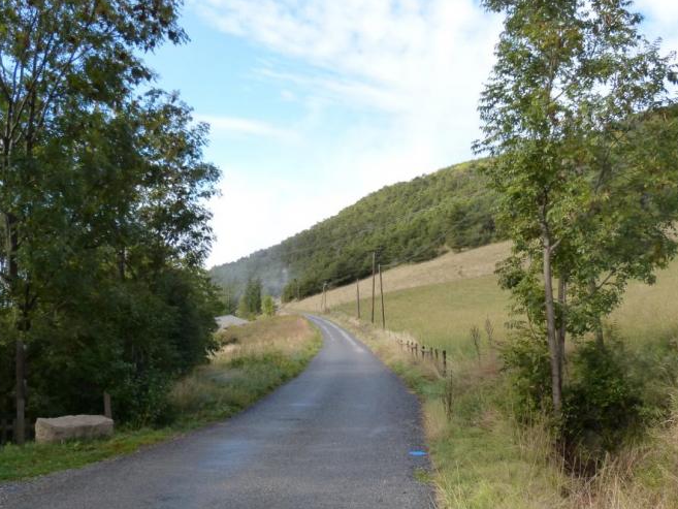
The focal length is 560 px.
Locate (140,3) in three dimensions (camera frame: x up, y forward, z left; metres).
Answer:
(5.33, 12.44, 4.25)

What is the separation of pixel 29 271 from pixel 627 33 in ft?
37.1

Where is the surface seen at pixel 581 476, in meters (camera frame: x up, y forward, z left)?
(-2.97, 7.19, -3.24)

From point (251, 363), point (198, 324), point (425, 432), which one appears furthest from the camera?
point (251, 363)

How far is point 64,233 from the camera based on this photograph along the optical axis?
10.4m

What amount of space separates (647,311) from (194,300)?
15.6m

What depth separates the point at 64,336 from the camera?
36.8 feet

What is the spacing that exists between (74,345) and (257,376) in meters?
8.16

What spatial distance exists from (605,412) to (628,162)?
407cm

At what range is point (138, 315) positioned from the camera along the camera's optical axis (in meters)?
12.2

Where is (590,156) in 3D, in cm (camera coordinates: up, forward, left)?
(146, 857, -382)

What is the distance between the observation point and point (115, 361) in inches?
481

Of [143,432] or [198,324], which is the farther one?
[198,324]

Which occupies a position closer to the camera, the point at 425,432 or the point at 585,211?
the point at 585,211

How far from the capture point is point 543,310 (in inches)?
376

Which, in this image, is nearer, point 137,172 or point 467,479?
point 467,479

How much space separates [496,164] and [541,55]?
1.74m

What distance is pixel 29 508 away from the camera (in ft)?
19.9

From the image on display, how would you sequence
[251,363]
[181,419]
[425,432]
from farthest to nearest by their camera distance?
[251,363], [181,419], [425,432]

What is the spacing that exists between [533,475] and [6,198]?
9866 mm

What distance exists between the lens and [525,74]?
28.9 ft

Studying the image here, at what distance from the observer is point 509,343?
1095 cm

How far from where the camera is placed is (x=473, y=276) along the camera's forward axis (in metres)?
71.5
